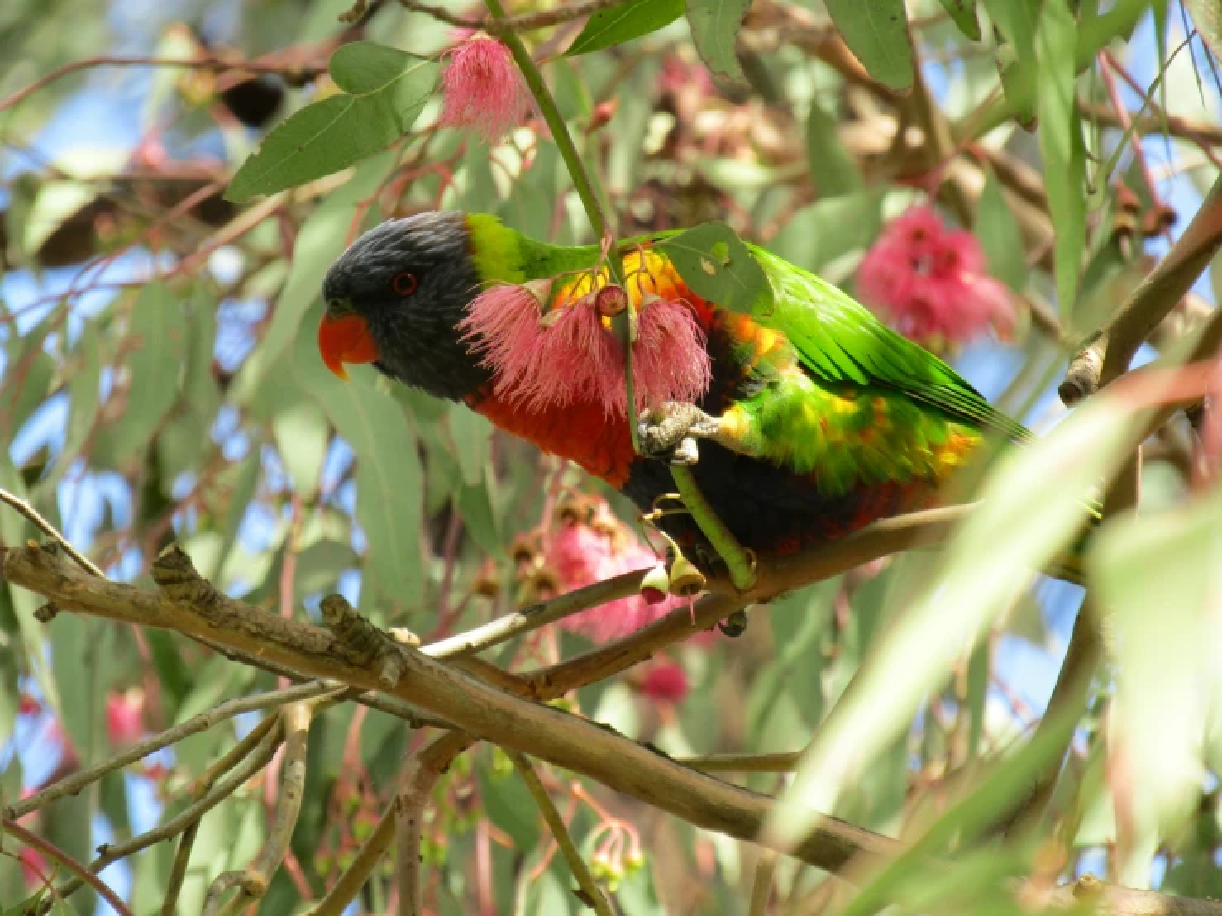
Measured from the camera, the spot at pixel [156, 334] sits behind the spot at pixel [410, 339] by 9.8 centimeters.
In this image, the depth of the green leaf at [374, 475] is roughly 64.0 centimeters.
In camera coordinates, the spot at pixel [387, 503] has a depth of 63.9 centimeters.
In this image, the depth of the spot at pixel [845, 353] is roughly 60.2 centimeters.
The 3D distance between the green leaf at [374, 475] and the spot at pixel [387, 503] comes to 1.0 centimeters.
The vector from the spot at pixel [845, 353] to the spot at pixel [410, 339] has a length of 13.5 centimeters.
